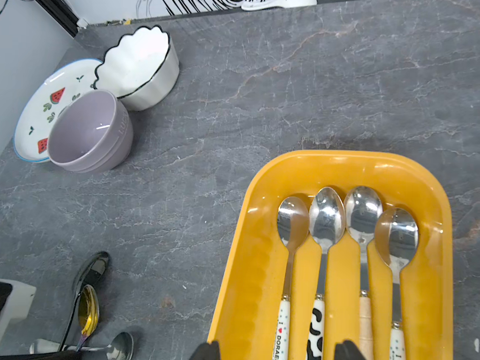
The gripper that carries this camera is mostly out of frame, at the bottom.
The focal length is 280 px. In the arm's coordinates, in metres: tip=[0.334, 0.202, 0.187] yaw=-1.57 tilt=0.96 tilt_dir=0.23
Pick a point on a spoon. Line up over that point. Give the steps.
Spoon: pixel (327, 227)
Spot straight below the gripper: (342, 349)
Error right in the image ≈ -0.002 m
Error up in the image ≈ 0.098 m
Image right, in the arm's axes = (cos(yaw), sin(yaw)) = (cos(-1.57), sin(-1.57)) = (0.001, -1.000)
Image up, in the arm's axes = (-sin(yaw), cos(yaw)) = (1.000, 0.001)
Move = error right × image right + error up × image up = -0.002 × (0.001, -1.000) + 0.098 × (1.000, 0.001) = (0.098, 0.002) m
Target = tip + move = (0.334, 0.202) + (0.098, 0.002) = (0.432, 0.204) m
Length of the move = √(0.098² + 0.002²) = 0.098 m
Lined up already (within 0.02 m)? 0.098 ≥ 0.02, so no
